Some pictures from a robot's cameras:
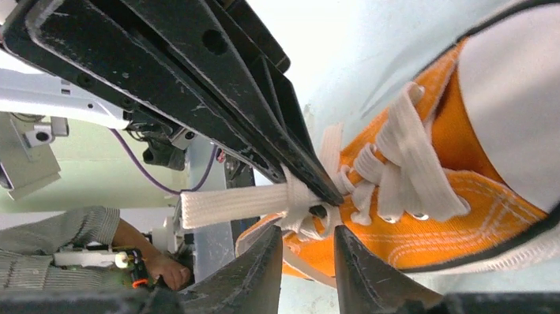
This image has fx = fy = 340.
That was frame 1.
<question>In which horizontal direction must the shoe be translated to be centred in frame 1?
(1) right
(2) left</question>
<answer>2</answer>
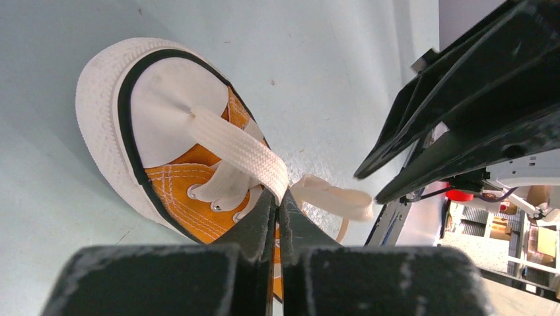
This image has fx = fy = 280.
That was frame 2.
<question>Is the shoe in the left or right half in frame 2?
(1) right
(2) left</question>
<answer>2</answer>
